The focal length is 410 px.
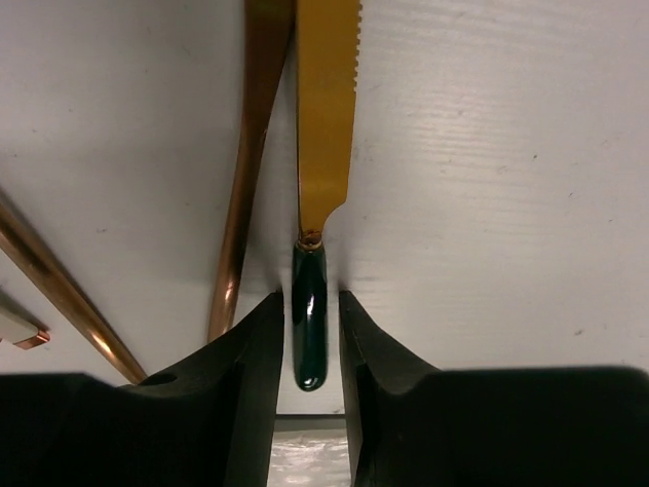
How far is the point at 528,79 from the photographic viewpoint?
0.329 feet

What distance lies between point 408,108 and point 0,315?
15.3 centimetres

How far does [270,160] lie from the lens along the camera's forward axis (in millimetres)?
112

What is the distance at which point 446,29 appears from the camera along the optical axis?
0.301 feet

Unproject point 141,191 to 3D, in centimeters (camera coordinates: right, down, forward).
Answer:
(-5.3, -1.5, 11.6)

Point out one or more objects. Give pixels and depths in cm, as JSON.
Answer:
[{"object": "gold knife", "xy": [326, 121], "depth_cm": 9.8}, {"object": "copper knife", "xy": [246, 183], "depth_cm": 11.5}]

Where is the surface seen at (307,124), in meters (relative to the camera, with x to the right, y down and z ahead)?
(-0.004, -0.028, 0.098)

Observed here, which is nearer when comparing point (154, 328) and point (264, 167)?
point (264, 167)

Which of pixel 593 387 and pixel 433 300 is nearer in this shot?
pixel 593 387

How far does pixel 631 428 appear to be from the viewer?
3.0 centimetres

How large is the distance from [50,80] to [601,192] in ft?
0.509

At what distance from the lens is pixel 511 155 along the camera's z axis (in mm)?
115

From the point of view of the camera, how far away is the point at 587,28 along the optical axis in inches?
3.67

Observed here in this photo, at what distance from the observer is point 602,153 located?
0.116 m

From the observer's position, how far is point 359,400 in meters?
0.061

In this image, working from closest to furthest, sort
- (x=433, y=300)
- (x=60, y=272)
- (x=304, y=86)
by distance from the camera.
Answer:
(x=304, y=86), (x=60, y=272), (x=433, y=300)

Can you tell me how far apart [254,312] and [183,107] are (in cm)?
5.9

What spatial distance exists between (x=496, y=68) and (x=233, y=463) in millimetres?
104
